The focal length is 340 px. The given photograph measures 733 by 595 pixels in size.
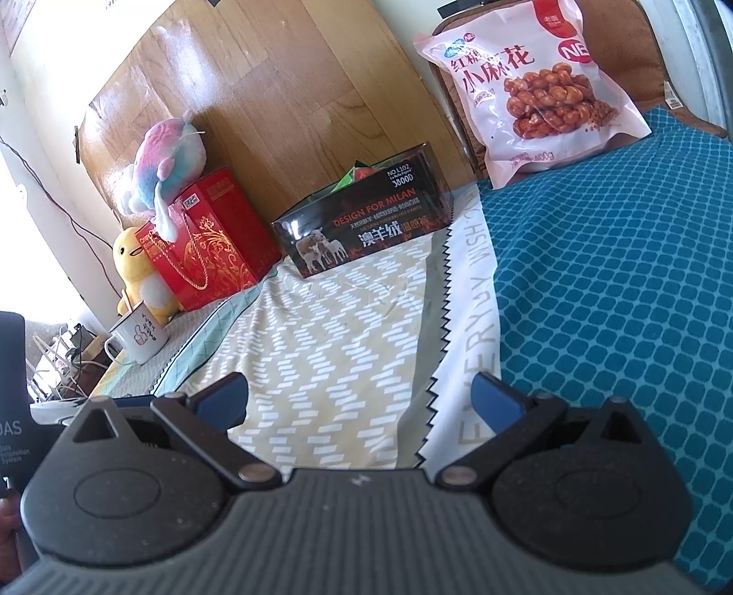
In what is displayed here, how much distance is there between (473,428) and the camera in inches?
5.20

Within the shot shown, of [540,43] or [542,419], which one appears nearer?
[542,419]

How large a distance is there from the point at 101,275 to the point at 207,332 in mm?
555

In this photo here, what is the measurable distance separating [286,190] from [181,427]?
512 millimetres

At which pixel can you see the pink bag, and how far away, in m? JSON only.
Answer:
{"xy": [526, 87], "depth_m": 0.272}

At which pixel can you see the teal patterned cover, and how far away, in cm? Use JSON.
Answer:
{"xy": [618, 298], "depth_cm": 14.1}

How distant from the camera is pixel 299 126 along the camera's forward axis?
45.9cm

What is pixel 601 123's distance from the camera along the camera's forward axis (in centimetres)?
24.9

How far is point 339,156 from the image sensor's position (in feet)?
1.57

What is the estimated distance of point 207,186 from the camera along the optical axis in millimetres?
468

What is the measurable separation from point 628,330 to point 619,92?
1.026ft

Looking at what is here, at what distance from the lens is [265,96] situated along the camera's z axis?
43.8cm

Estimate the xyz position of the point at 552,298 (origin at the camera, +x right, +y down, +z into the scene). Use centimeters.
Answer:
(10.8, 0.0, 17.3)

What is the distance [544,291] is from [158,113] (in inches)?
25.79

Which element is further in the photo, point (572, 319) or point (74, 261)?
point (74, 261)

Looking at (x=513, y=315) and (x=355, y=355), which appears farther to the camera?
(x=355, y=355)

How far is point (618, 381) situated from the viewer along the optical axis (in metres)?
0.11

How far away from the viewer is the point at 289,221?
382 mm

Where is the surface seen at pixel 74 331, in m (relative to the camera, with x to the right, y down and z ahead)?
(-0.754, 0.089, 0.665)
